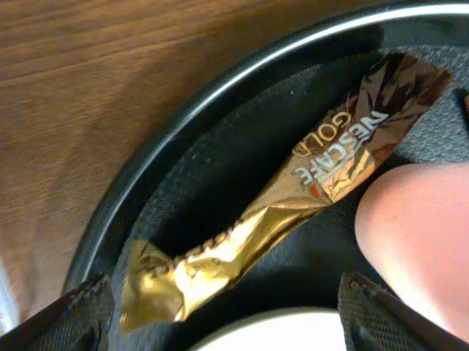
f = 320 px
**Which direction, left or right, would a camera pan that heads away from the pink cup seen at 452,234?**
left

**Suppose the gold-brown coffee sachet seen at 306,185 got nudged directly away from the pink cup seen at 452,234. Would it move to the right or left in the image?**
left

